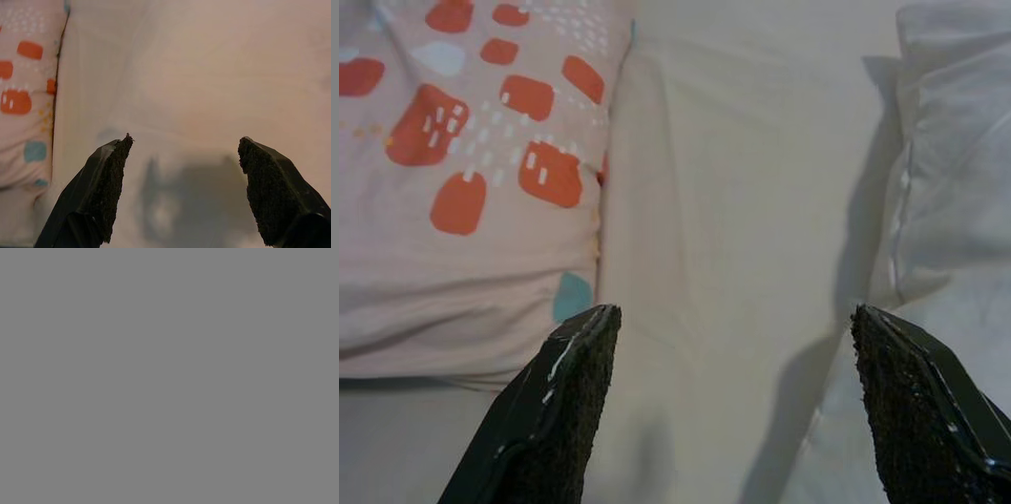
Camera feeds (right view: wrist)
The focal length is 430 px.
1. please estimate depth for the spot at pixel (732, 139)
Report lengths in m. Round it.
About 0.55 metres from the camera.
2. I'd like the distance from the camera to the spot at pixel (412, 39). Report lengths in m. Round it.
The spot at pixel (412, 39) sits about 0.45 metres away.
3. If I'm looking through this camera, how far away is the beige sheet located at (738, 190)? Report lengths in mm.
About 507 millimetres from the camera.
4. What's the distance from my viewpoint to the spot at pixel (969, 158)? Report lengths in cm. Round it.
31 centimetres.
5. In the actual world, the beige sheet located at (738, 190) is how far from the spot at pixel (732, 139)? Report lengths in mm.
Around 87 millimetres.
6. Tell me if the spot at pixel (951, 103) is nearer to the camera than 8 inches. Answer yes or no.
No
